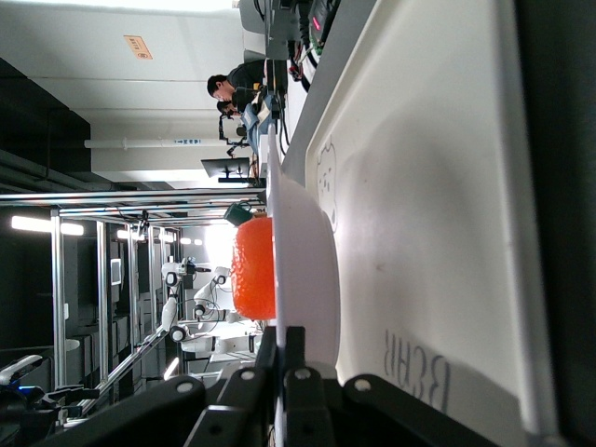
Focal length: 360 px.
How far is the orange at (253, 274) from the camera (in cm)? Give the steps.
Real span ~ 5.7 cm
Edges: (253, 218), (253, 319)
Span in the image = 319 - 218 = 101 px
Distance = focal length * real span / span in the image = 360 * 5.7 / 101 = 20.3 cm
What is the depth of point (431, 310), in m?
0.161
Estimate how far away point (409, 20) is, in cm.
16.7
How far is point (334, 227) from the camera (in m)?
0.346
